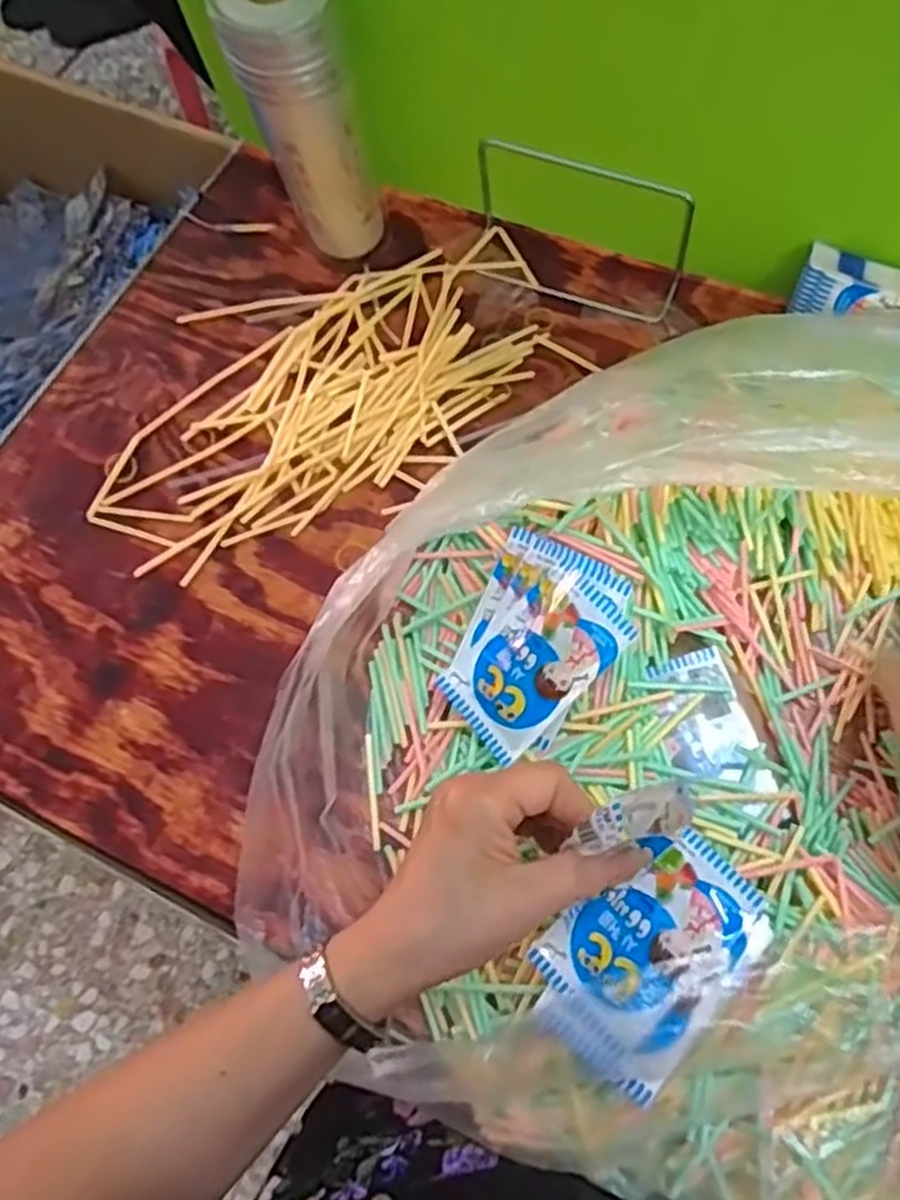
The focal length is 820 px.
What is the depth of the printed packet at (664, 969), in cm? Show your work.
Endpoints: (731, 867), (568, 1048)
True span ~ 11.9 cm
Span in pixels = sqrt((731 - 568)**2 + (1048 - 867)**2) = 244 px
Distance = focal length * true span / span in pixels = 820 * 11.9 / 244 = 40.0 cm
